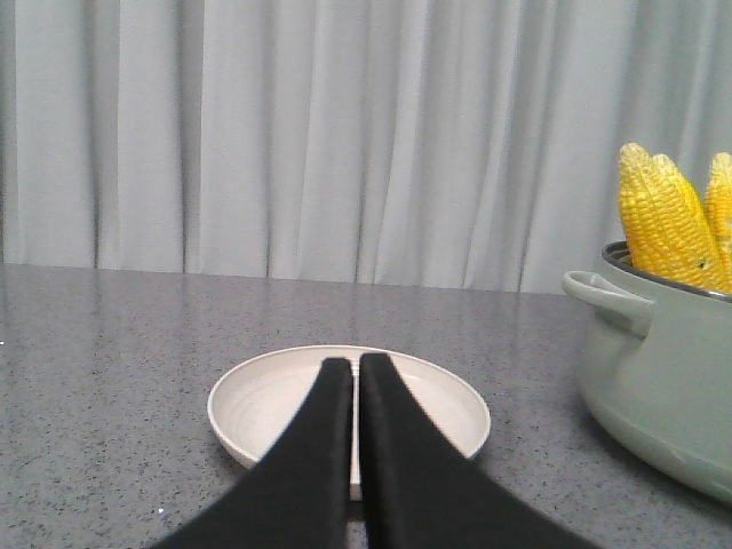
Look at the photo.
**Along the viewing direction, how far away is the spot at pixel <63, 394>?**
447 mm or so.

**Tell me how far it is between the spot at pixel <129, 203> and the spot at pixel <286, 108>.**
Just about 255 mm.

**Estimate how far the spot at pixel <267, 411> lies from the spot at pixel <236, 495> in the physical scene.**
Close to 360 mm.

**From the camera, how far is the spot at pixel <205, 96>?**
I'd estimate 760 mm.

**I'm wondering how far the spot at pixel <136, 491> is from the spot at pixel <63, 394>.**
I get 152 mm.

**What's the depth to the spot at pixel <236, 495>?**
It's roughly 70 mm from the lens.

